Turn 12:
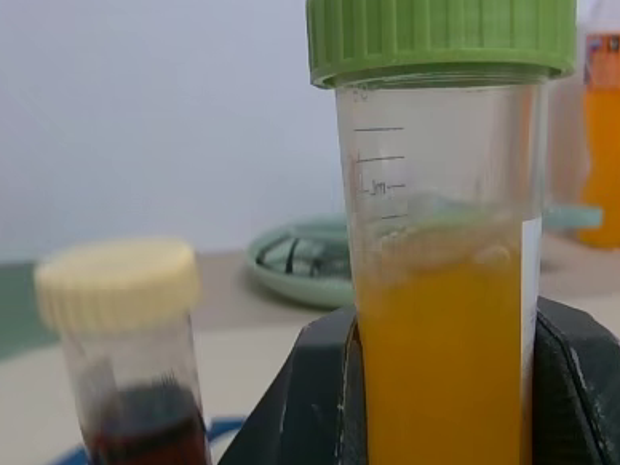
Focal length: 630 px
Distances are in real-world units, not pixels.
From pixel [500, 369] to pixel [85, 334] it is 101 millimeters.
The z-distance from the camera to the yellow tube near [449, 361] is 76 millimeters.
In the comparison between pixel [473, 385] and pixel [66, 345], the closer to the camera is pixel [473, 385].
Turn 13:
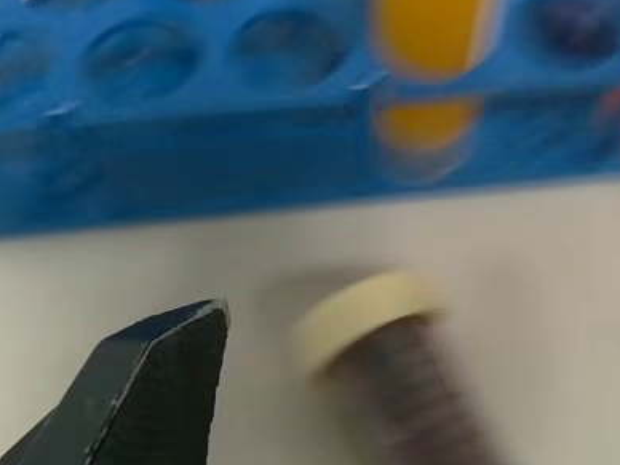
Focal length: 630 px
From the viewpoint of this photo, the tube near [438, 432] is 129 millimeters away.
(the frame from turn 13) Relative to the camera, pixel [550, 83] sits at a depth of 145 millimeters.
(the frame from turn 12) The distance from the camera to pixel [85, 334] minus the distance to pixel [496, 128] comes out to 72 millimeters.
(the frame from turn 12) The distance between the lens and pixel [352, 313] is 94 millimeters.
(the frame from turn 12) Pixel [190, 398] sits 165 millimeters from the camera.
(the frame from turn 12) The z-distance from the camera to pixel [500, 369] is 77 millimeters.
